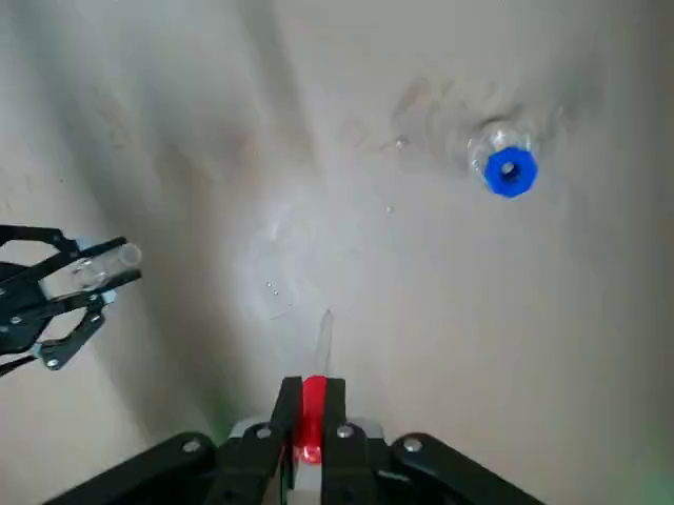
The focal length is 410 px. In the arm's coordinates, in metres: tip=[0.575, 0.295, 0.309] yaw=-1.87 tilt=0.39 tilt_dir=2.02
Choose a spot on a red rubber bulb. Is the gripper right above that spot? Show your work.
Red rubber bulb: at (313, 416)
Going straight down, the gripper lands at: (415, 202)
Error right in the image ≈ 0.005 m (as if seen from straight overhead; perspective puts the point's pixel left of the landing spot)
Error up in the image ≈ 0.006 m (as if seen from straight overhead; perspective puts the point's pixel below the landing spot)
Image right, in the arm's axes = (cos(yaw), sin(yaw)) = (cos(-1.87), sin(-1.87)) = (-0.295, -0.956)
Image up, in the arm's axes = (-sin(yaw), cos(yaw)) = (0.956, -0.295)
Move = error right × image right + error up × image up = 0.005 × (-0.295, -0.956) + 0.006 × (0.956, -0.295) = (0.004, -0.007) m
New position = tip + move = (0.575, 0.295) + (0.004, -0.007) = (0.579, 0.288) m
Length of the move = √(0.004² + (-0.007)²) = 0.008 m
Lined up (within 0.02 m)? 0.008 < 0.02, so yes
